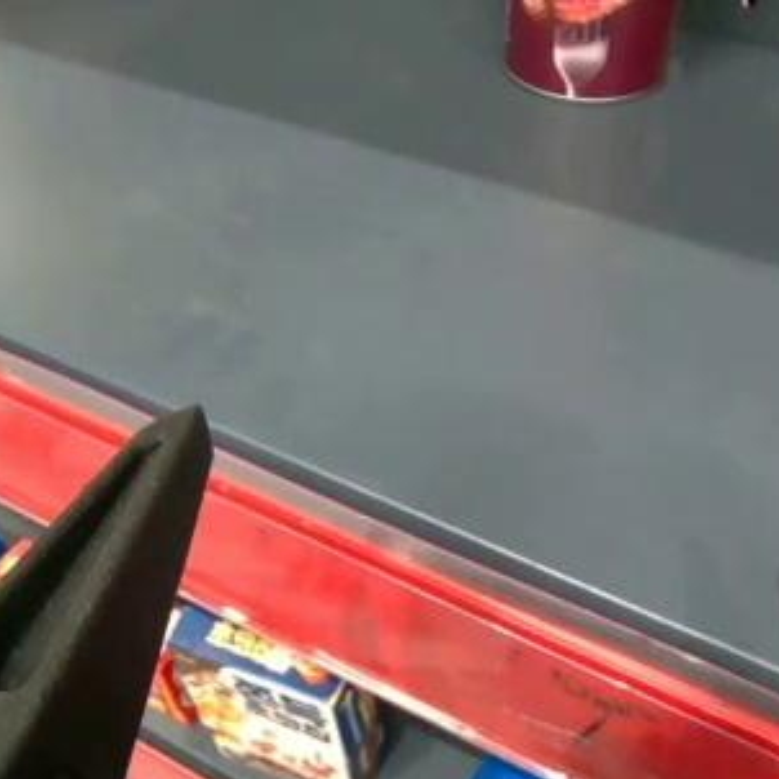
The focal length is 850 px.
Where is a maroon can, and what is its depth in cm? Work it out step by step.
Location: (591, 39)
Edges: (504, 51), (666, 51)
Size in the image = 666 - 504 = 162 px
Actual size ~ 6.0 cm
Distance = focal length * actual size / size in the image = 850 * 6.0 / 162 = 31.5 cm
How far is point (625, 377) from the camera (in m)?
0.221
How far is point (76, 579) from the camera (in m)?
0.089
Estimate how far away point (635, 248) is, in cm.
25.4
